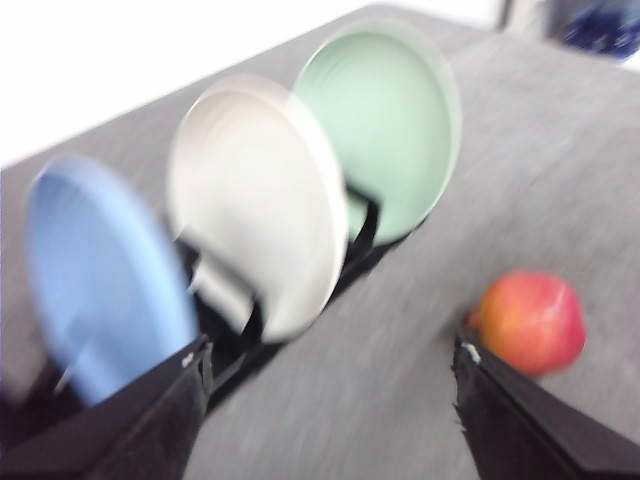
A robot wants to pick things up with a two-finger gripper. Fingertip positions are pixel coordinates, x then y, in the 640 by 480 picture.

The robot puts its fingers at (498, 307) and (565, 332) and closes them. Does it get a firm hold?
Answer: No

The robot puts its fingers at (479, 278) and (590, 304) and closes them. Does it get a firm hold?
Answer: No

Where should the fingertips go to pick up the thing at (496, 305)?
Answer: [[476, 297], [587, 351]]

